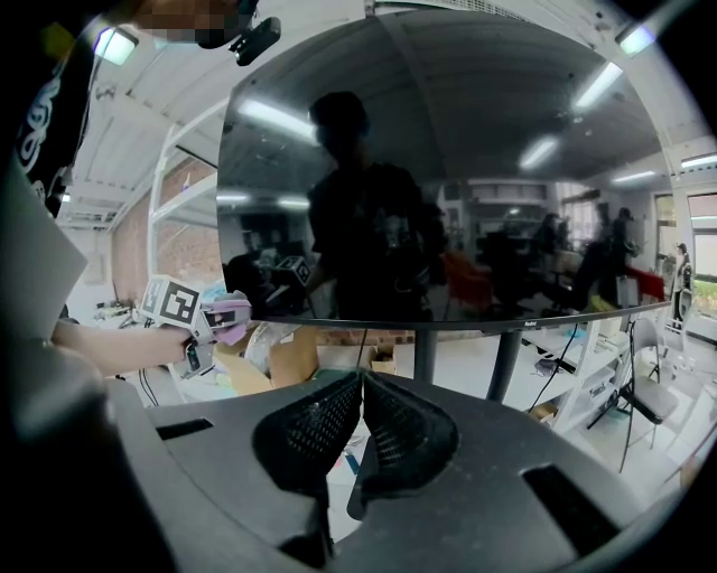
Along the camera's viewing axis, the TV screen at pixel x=471, y=189 is 0.182 m out.
Along the camera's viewing axis, point x=484, y=338 is 1.021 m out.
Along the camera's viewing axis, point x=261, y=367 is 0.456 m out.
